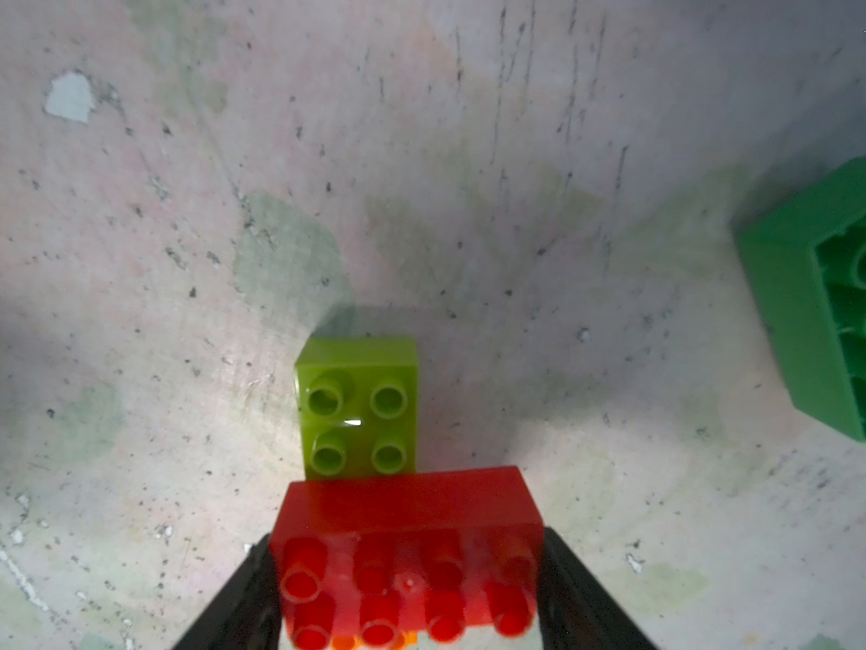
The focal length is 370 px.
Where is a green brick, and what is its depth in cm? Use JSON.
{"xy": [825, 253], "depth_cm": 8.4}
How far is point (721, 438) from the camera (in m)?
0.12
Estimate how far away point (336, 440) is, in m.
0.09
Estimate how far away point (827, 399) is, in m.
0.10
